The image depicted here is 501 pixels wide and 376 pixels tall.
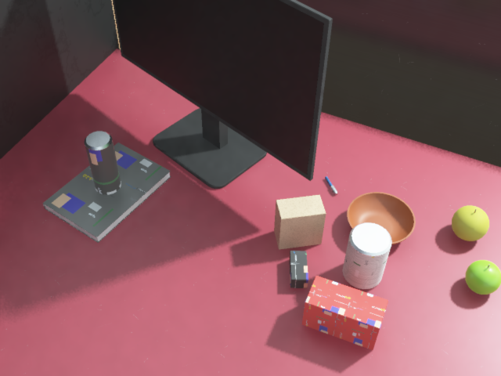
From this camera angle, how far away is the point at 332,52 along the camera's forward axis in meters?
1.618

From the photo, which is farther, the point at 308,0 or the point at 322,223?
the point at 308,0

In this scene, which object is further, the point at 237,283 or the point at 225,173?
the point at 225,173

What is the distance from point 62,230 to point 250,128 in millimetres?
422

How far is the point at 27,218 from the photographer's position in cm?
128.2

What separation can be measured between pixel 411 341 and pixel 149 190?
59.2 centimetres

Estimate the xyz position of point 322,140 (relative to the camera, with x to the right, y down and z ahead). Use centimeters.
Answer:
(16.2, -10.7, 144.8)

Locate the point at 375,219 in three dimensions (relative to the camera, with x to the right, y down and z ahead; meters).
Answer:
(0.251, 0.064, 1.286)

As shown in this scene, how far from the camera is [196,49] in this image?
1.249 metres

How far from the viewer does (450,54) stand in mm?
1478

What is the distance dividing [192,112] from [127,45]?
0.688 ft

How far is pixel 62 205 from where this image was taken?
1282 millimetres

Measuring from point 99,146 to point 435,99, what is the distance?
0.841 metres

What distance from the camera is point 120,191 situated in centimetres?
131.0

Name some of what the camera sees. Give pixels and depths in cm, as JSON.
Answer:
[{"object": "box", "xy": [344, 312], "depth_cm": 106.0}]

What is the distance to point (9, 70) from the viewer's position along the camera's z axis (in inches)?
52.26

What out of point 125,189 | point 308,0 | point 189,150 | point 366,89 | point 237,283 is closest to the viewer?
point 237,283

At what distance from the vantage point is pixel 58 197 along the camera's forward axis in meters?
1.296
